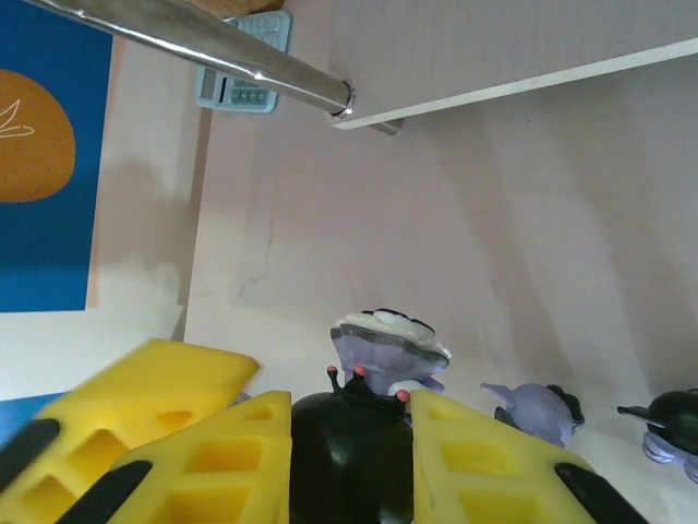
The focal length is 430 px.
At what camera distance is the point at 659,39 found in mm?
193

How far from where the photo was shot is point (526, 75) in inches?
9.29

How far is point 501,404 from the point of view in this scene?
0.990ft

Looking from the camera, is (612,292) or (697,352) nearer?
(697,352)

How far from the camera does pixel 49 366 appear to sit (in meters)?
0.604

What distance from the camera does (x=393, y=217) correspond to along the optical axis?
15.01 inches

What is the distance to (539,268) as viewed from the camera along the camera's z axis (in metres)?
0.288

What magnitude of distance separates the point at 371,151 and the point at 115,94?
42.6cm

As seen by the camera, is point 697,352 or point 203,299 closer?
point 697,352

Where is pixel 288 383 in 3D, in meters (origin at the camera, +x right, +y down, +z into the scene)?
(-0.065, 0.135, 0.476)

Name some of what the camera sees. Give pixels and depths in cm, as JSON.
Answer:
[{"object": "dark purple-and-white figurine", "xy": [351, 453], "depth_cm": 7.8}]

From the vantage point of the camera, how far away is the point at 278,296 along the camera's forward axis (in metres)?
0.497

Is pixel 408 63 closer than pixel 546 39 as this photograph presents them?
No

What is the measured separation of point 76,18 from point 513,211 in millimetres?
286

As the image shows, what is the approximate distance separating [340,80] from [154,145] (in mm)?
424

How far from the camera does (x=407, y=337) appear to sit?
0.094 meters

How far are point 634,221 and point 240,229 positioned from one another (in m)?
0.443

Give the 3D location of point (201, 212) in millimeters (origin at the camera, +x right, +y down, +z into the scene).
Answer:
(-221, -75, 648)
